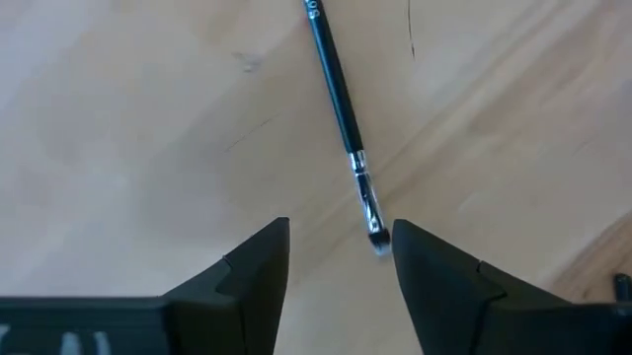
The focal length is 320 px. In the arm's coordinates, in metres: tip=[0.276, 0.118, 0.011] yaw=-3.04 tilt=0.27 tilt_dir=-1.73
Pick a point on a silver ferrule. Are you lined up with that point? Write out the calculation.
Silver ferrule: pixel (371, 210)
Going straight down, the gripper lands at: (344, 230)
Error right in the image ≈ 0.010 m
Error up in the image ≈ 0.008 m
Image right, in the arm's axes = (cos(yaw), sin(yaw)) = (cos(-3.04), sin(-3.04)) = (-0.995, -0.101)
Image up, in the arm's axes = (-sin(yaw), cos(yaw)) = (0.101, -0.995)
Move = error right * image right + error up * image up = 0.010 * (-0.995, -0.101) + 0.008 * (0.101, -0.995) = (-0.009, -0.009) m
Target = tip + move = (0.276, 0.118) + (-0.009, -0.009) = (0.267, 0.109) m
Length of the move = sqrt((-0.009)^2 + (-0.009)^2) = 0.013 m
Lined up (within 0.02 m)? 0.013 < 0.02, so yes
